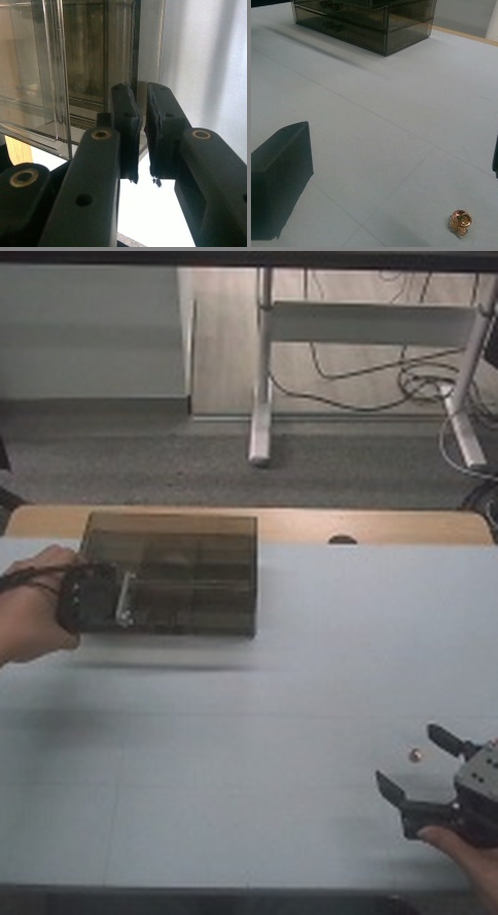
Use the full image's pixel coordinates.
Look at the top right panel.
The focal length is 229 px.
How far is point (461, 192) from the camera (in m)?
0.16
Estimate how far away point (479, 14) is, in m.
1.52
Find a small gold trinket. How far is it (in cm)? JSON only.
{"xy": [459, 221], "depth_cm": 13.6}
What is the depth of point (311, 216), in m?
0.14
